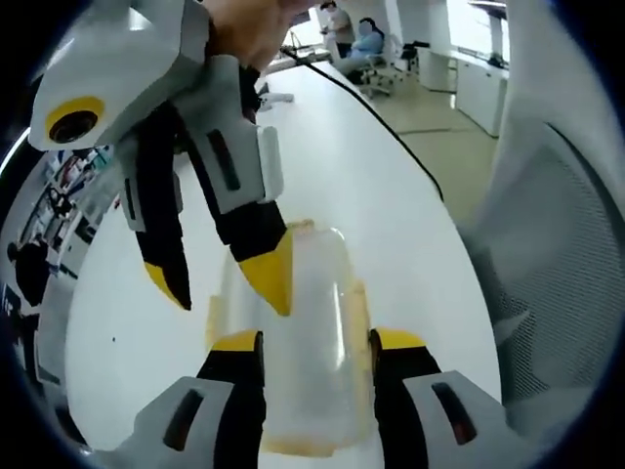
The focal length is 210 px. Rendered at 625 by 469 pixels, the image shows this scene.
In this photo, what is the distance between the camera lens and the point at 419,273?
0.654 feet

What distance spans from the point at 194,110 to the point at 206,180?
0.031m

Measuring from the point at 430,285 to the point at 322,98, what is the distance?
2.079 ft

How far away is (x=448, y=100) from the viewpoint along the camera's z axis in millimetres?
2235

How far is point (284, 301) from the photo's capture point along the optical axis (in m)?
0.105

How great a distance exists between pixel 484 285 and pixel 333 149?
32.9cm

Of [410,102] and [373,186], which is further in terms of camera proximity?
[410,102]

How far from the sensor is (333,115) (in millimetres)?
458

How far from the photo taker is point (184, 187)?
42.2cm

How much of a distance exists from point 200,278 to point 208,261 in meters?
0.029

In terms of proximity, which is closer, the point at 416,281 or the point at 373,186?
the point at 416,281

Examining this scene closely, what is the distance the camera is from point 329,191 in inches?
11.68

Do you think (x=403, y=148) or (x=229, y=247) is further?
(x=403, y=148)

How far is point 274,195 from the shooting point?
3.29 inches

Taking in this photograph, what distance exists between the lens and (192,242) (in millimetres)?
299

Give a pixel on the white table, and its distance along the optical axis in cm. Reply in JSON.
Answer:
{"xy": [391, 195], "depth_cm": 26.9}

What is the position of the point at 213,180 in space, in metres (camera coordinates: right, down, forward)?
(-0.043, -0.023, 0.076)

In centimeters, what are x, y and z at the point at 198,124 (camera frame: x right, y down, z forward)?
(-4.8, -4.5, 6.5)

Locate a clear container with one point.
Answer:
(312, 337)
